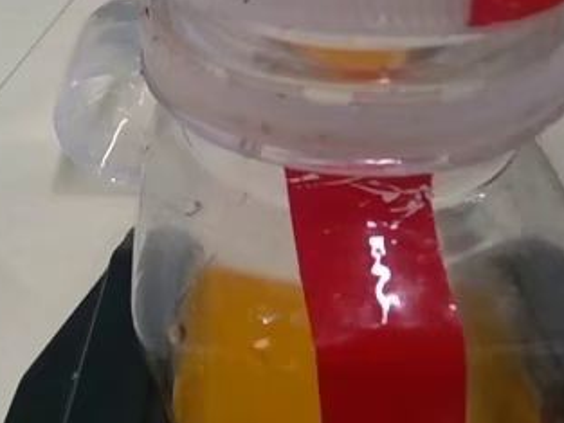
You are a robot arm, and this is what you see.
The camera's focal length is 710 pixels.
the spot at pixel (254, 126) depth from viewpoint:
5.9 centimeters.
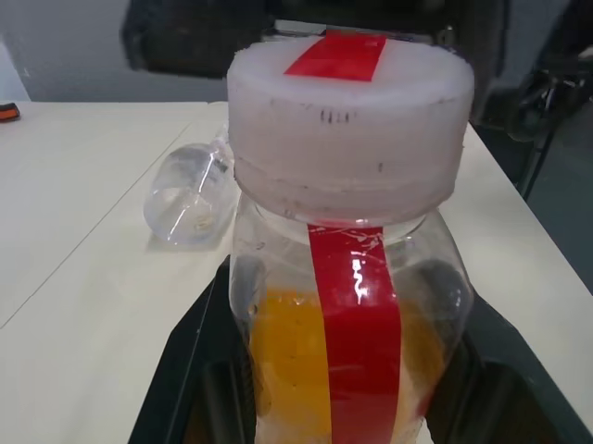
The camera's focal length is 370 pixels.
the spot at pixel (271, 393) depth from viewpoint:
6.4 centimeters.
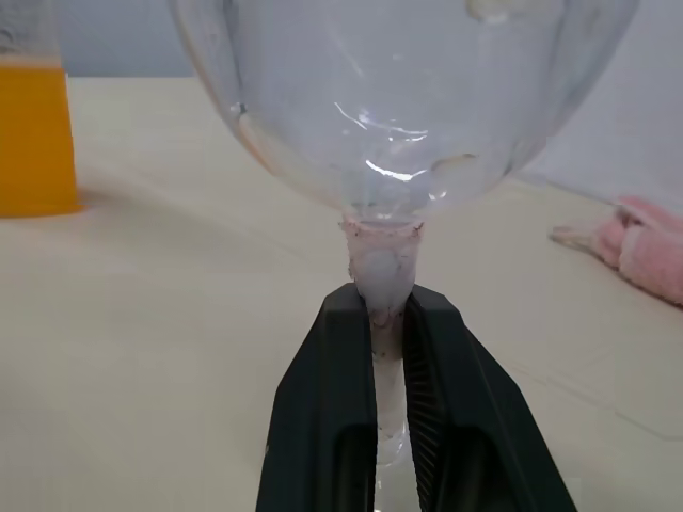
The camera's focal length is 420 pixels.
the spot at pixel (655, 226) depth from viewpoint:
33.4 centimeters.
